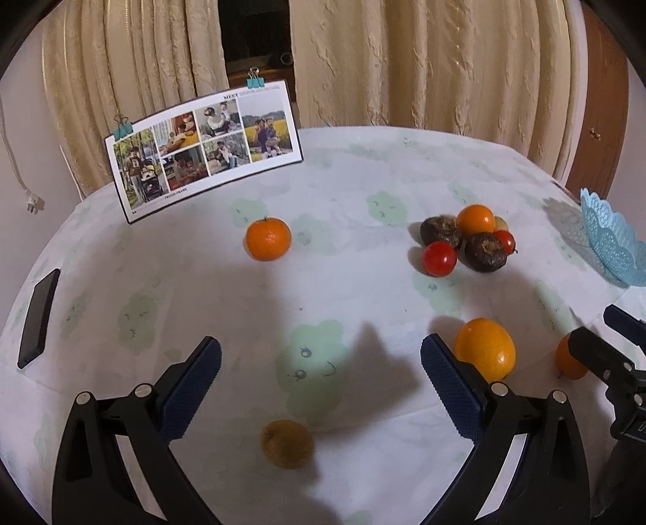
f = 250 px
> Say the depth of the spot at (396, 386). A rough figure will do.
13 cm from the camera.
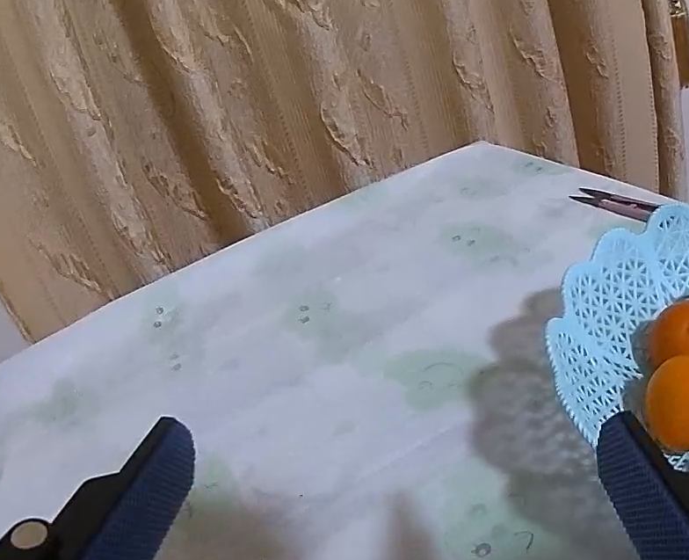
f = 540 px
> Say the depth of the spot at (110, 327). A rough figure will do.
45 cm from the camera.
